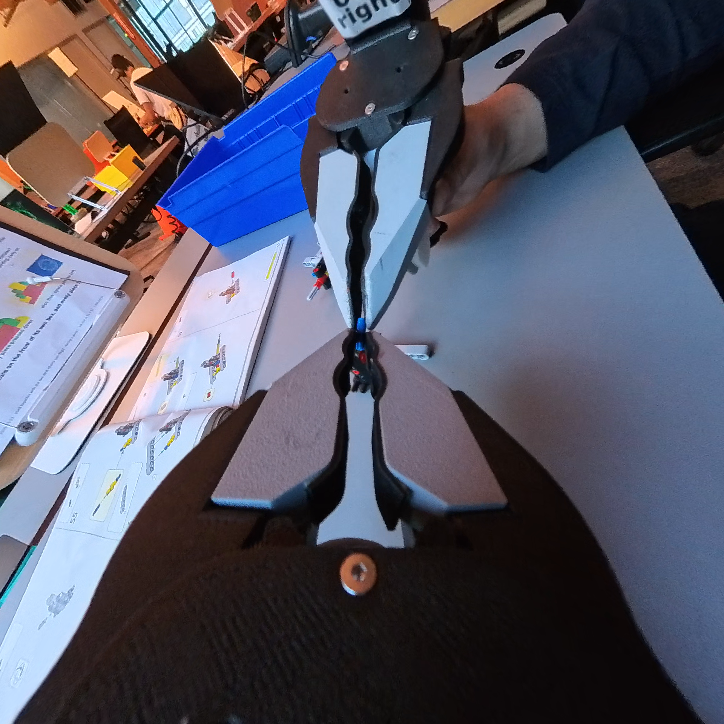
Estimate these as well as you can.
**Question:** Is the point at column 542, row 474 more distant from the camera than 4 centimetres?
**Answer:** Yes

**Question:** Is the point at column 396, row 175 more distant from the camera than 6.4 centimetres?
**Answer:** Yes

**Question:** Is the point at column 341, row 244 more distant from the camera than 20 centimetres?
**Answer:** No

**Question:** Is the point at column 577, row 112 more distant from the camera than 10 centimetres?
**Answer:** Yes

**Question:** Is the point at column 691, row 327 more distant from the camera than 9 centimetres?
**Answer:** Yes

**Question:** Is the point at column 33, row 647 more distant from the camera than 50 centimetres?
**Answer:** No

